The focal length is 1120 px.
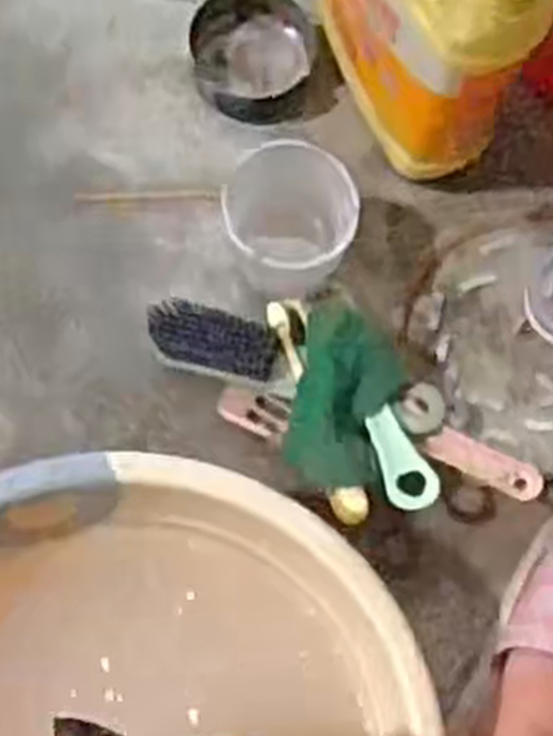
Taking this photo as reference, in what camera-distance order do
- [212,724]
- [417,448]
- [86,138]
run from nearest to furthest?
[212,724] < [417,448] < [86,138]

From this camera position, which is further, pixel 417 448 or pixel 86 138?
pixel 86 138

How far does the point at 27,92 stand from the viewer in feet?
2.425

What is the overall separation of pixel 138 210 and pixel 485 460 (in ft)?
0.872

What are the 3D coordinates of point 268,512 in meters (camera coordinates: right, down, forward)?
(-0.004, 0.074, 0.576)

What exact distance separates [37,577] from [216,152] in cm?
29.0

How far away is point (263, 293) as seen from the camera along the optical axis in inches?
28.32

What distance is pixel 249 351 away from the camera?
68.0cm

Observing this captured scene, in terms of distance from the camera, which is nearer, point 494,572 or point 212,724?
point 212,724

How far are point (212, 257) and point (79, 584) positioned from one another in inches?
8.86

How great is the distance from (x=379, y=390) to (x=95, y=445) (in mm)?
177

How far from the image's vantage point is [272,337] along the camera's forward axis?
2.248ft

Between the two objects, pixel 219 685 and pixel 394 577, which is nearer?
pixel 219 685

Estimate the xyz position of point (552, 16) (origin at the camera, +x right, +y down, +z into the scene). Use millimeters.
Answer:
(143, -178, 609)

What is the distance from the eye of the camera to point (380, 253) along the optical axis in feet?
2.381

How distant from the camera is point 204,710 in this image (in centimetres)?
59.7

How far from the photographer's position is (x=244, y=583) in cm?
61.1

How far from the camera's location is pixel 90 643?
607 mm

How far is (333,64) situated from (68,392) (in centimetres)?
27.5

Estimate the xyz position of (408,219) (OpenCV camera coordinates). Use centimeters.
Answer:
(8.4, -9.1, 72.8)

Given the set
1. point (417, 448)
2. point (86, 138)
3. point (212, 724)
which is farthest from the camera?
point (86, 138)

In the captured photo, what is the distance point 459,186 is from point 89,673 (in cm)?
39.0

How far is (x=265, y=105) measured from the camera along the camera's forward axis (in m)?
0.760
